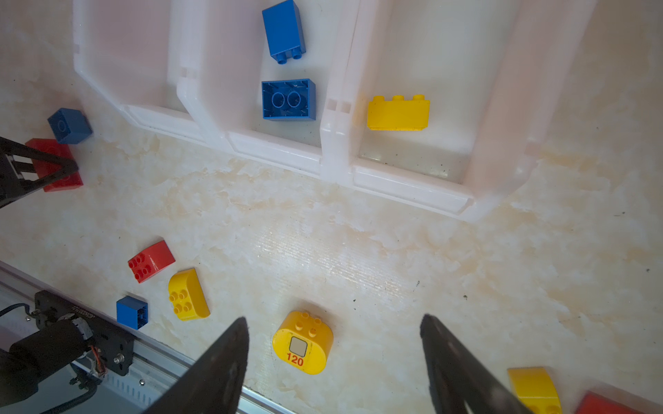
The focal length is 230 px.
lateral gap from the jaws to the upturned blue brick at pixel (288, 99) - 1.6 inches to the left
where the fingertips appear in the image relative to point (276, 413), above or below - above
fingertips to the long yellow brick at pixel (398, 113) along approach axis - 5.2 inches
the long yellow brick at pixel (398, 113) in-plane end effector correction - 2.1 inches to the right; 2.4 inches up
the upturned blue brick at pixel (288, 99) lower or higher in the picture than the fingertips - higher
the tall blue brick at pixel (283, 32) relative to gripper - 1.7 inches to the left; 4.7 inches up; 7.6 inches forward
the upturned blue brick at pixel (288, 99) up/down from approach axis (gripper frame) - 2.6 inches up
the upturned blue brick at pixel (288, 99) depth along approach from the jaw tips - 6.7 inches
